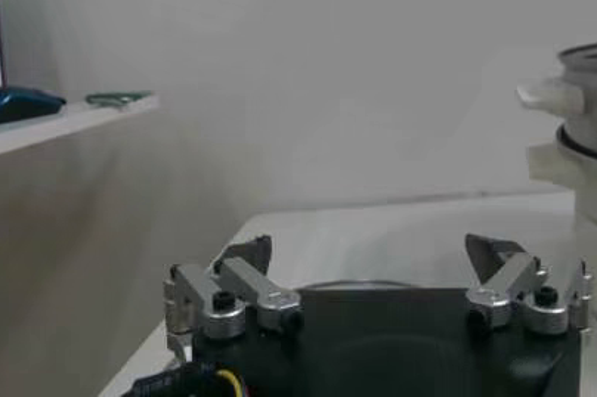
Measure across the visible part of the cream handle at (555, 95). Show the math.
Physical span ≈ 5.6 cm
Endpoints: (518, 86), (584, 103)
Span in the image = sqrt((584 - 518)^2 + (103 - 86)^2) = 68 px
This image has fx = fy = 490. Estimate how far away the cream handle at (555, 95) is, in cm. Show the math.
Distance = focal length * physical span / span in the image = 490 * 5.6 / 68 = 40.4 cm
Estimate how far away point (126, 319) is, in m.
0.880
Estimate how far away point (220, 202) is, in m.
0.804
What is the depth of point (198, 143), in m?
0.790
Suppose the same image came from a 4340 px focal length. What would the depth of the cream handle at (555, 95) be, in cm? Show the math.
Distance = focal length * physical span / span in the image = 4340 * 5.6 / 68 = 357.4 cm
